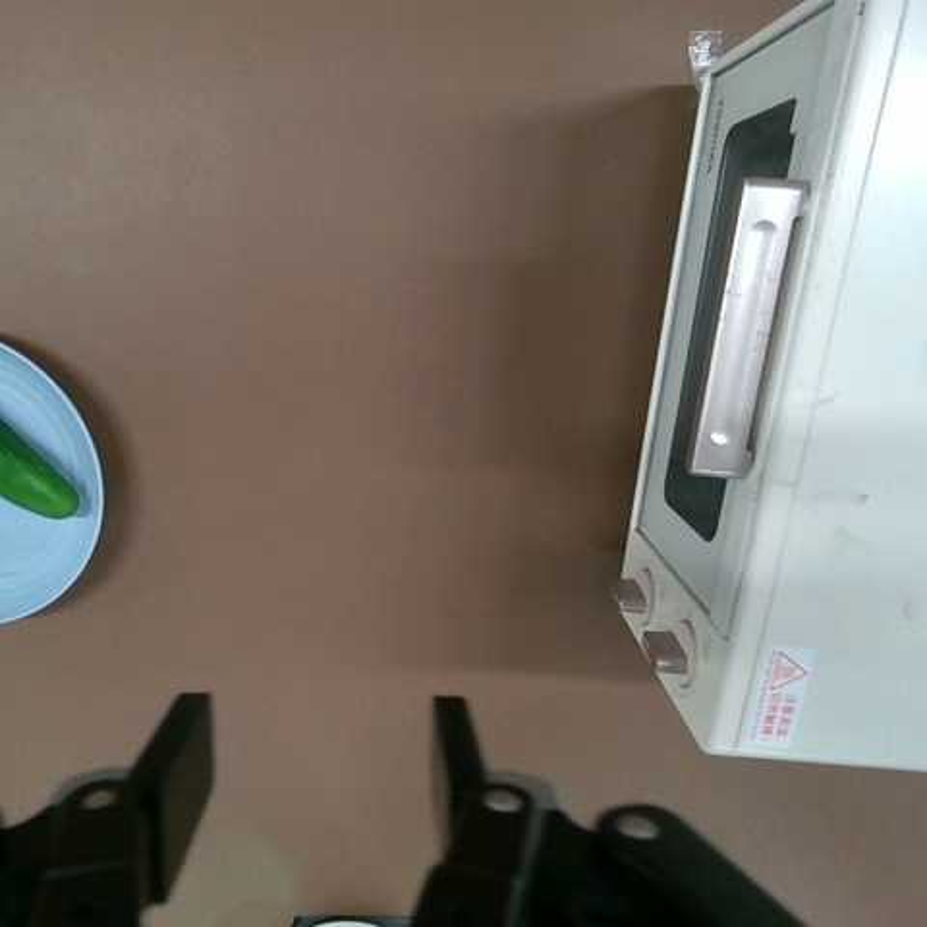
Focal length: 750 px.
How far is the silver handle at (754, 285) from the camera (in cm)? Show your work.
True size ≈ 13.2 cm
Edges: (715, 476), (776, 181)
Size in pixels = sqrt((776 - 715)^2 + (476 - 181)^2) = 301 px
Depth = focal length * true size / size in pixels = 750 * 13.2 / 301 = 32.9 cm
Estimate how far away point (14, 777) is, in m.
0.622
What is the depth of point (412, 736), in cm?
60.5
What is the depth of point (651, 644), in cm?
42.3
